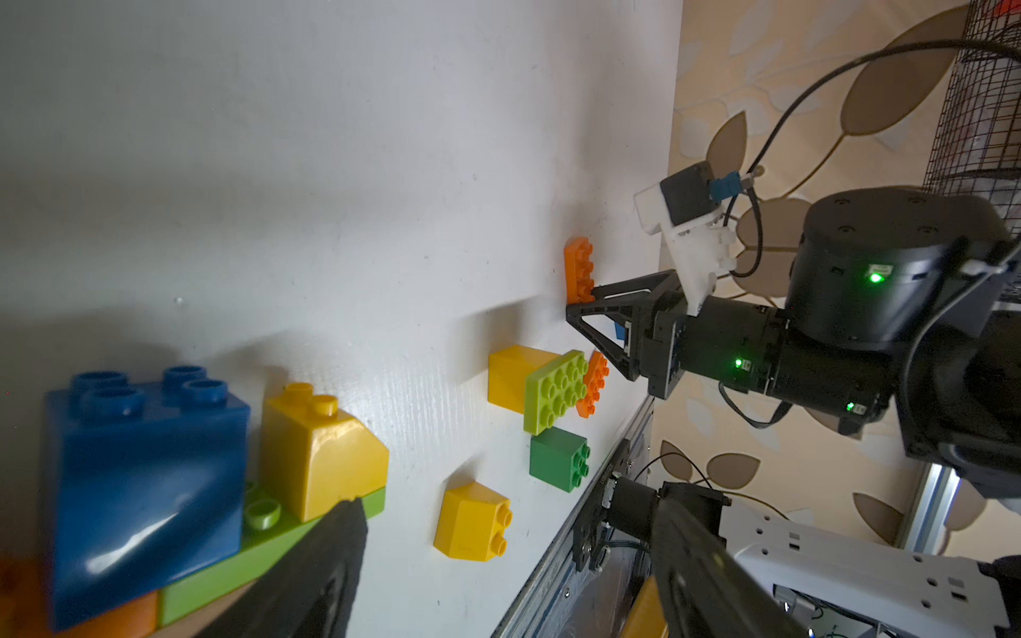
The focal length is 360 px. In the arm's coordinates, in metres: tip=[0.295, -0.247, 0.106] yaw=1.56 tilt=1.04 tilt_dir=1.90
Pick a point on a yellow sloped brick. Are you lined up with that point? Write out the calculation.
Yellow sloped brick: at (320, 447)
Going straight down, the gripper lands at: (371, 455)
Gap right in the image: about -0.017 m
Gap up in the image: about 0.010 m
Image right, in the arm's axes = (cos(yaw), sin(yaw)) = (cos(1.56), sin(1.56)) = (0.011, 1.000)
Image up, in the arm's axes = (-sin(yaw), cos(yaw)) = (-1.000, 0.011)
Move = gap right * image right + gap up * image up = -0.017 * (0.011, 1.000) + 0.010 * (-1.000, 0.011) = (-0.010, -0.017) m
New position = tip + move = (0.295, -0.247) + (-0.010, -0.017) = (0.285, -0.264) m
Distance to move = sqrt((-0.010)^2 + (-0.017)^2) = 0.01972 m
Lined up (within 0.02 m)? 0.01972 < 0.02, so yes
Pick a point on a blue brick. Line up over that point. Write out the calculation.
Blue brick: at (143, 475)
Going straight down, the gripper lands at: (371, 455)
Gap right in the image: about -0.054 m
Gap up in the image: about 0.021 m, after correcting for the viewing angle (in raw pixels, the point is below the landing spot)
Image right, in the arm's axes = (cos(yaw), sin(yaw)) = (cos(1.56), sin(1.56)) = (0.011, 1.000)
Image up, in the arm's axes = (-sin(yaw), cos(yaw)) = (-1.000, 0.011)
Move = gap right * image right + gap up * image up = -0.054 * (0.011, 1.000) + 0.021 * (-1.000, 0.011) = (-0.022, -0.054) m
New position = tip + move = (0.295, -0.247) + (-0.022, -0.054) = (0.273, -0.301) m
Distance to move = sqrt((-0.022)^2 + (-0.054)^2) = 0.058 m
Lined up to begin with (within 0.02 m)? 0.058 >= 0.02, so no
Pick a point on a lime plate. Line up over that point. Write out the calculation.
Lime plate: at (232, 575)
Going straight down, the gripper lands at: (371, 455)
Gap right in the image: about -0.042 m
Gap up in the image: about -0.012 m
Image right, in the arm's axes = (cos(yaw), sin(yaw)) = (cos(1.56), sin(1.56)) = (0.011, 1.000)
Image up, in the arm's axes = (-sin(yaw), cos(yaw)) = (-1.000, 0.011)
Move = gap right * image right + gap up * image up = -0.042 * (0.011, 1.000) + (-0.012) * (-1.000, 0.011) = (0.012, -0.042) m
New position = tip + move = (0.295, -0.247) + (0.012, -0.042) = (0.307, -0.289) m
Distance to move = sqrt(0.012^2 + (-0.042)^2) = 0.044 m
Lined up to begin with (within 0.02 m)? 0.044 >= 0.02, so no
